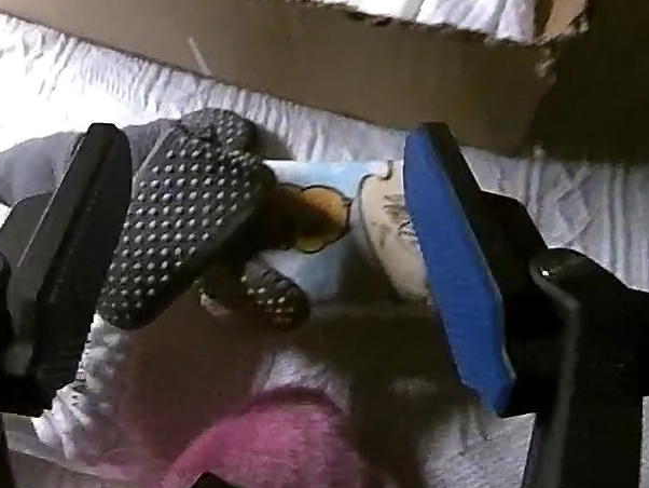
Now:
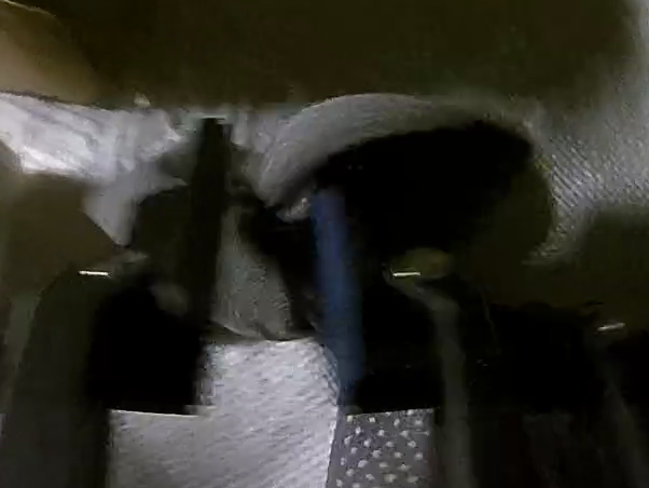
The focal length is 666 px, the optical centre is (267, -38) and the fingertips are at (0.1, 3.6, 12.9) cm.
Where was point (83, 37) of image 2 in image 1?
[542, 102]
